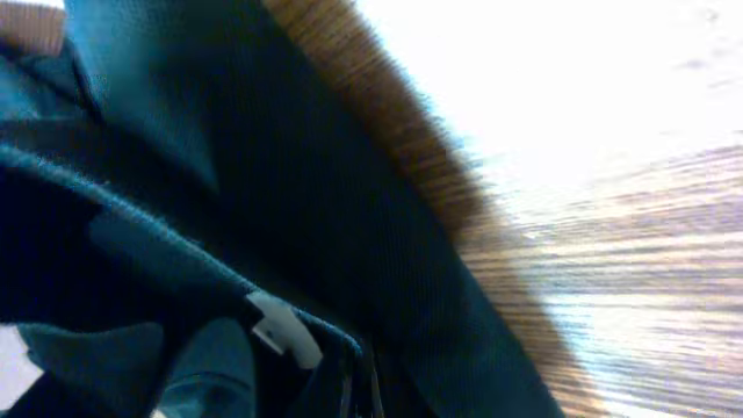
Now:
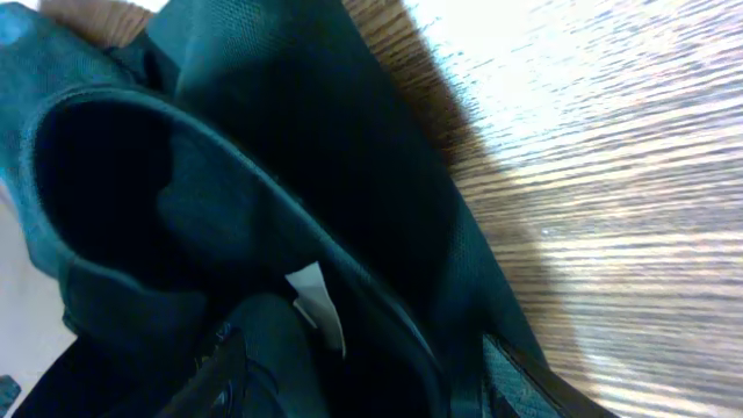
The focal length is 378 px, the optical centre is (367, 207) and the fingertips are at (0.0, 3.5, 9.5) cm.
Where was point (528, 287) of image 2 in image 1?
[518, 298]
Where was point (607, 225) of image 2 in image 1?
[605, 228]
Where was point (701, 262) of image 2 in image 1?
[727, 270]
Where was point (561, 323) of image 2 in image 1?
[560, 337]
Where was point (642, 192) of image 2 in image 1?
[646, 187]
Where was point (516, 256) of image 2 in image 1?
[500, 264]
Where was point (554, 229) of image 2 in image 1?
[541, 233]
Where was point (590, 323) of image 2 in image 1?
[594, 337]
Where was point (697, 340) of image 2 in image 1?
[725, 358]
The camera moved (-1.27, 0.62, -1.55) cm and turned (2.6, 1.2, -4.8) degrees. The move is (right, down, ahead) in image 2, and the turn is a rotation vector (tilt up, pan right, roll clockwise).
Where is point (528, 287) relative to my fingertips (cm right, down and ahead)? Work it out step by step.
Same point in image 1: (518, 298)
Lens distortion: small
With the camera's turn undone = (518, 298) rotated by (-2.6, -1.2, 4.8) degrees = (502, 328)
Parallax in y = 328 − 287 = 41 px
Pixels from centre = 328 − 207 = 121 px
Depth = (focal length × move down − pixels from centre × move ahead) / parallax = (378 × 0.62 − 121 × (-1.55)) / 41 = (234.36 − (-187.55)) / 41 = 421.91 / 41 = 10.3 cm
Right of the camera = (x − centre x) × depth / focal length = (528 − 367) × 10.3 / 378 = 4.4 cm
Down from the camera = (y − centre y) × depth / focal length = (287 − 207) × 10.3 / 378 = 2.2 cm
From the fingertips = (right, down, depth) − fingertips = (4.4, 2.2, 10.3) − (0.0, 3.5, 9.5) = (4.4, -1.3, 0.8) cm
If I closed now, would that point be between the fingertips? maybe
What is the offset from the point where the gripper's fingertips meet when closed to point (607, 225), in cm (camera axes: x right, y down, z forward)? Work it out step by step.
Same point in image 1: (605, 228)
Lens distortion: small
With the camera's turn undone = (605, 228) rotated by (-2.6, -1.2, 4.8) degrees = (592, 264)
Parallax in y = 264 − 225 = 39 px
Pixels from centre = 264 − 207 = 57 px
Depth = (focal length × move down − pixels from centre × move ahead) / parallax = (378 × 0.62 − 57 × (-1.55)) / 39 = (234.36 − (-88.35)) / 39 = 322.71 / 39 = 8.3 cm
Right of the camera = (x − centre x) × depth / focal length = (607 − 367) × 8.3 / 378 = 5.3 cm
Down from the camera = (y − centre y) × depth / focal length = (225 − 207) × 8.3 / 378 = 0.4 cm
From the fingertips = (right, down, depth) − fingertips = (5.3, 0.4, 8.3) − (0.0, 3.5, 9.5) = (5.3, -3.1, -1.2) cm
If I closed now, would that point be between the fingertips? no
